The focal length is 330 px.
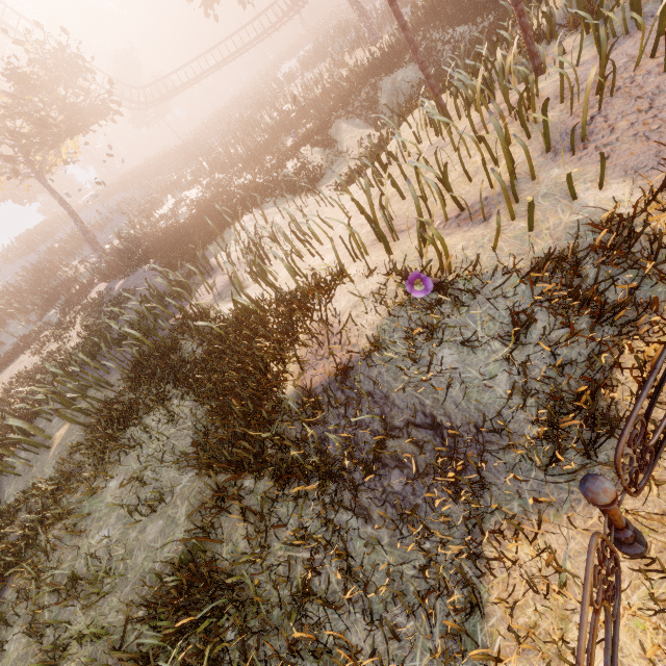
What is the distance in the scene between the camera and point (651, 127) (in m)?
4.50

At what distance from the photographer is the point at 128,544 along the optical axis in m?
5.12

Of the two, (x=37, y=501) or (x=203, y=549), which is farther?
(x=37, y=501)

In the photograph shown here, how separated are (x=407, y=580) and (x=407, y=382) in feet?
6.67

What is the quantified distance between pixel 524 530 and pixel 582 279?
260 centimetres

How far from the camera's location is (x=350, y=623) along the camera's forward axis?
3219 millimetres

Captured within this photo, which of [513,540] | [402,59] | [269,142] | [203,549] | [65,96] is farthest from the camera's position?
[269,142]

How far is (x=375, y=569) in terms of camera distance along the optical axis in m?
3.41

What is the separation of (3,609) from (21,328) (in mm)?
23068

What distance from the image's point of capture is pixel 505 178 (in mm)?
5434

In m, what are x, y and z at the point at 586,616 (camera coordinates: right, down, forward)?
(1.19, 1.33, 1.56)

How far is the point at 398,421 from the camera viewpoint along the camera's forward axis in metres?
4.05

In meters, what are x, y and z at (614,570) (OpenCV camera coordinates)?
(1.69, 1.43, 2.00)

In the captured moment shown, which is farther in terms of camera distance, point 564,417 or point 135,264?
point 135,264

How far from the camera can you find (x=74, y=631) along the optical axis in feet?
13.9

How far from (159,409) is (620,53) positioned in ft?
36.4

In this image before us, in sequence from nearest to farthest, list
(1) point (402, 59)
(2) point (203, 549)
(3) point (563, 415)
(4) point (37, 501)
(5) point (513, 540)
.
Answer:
1. (5) point (513, 540)
2. (3) point (563, 415)
3. (2) point (203, 549)
4. (4) point (37, 501)
5. (1) point (402, 59)

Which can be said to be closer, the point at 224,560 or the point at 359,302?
the point at 224,560

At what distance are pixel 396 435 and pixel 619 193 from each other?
4050mm

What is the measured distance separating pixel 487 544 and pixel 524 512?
1.56 feet

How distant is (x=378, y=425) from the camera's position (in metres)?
4.12

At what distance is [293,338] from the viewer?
227 inches

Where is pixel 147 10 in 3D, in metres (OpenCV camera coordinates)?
(-42.39, -73.51, 76.00)
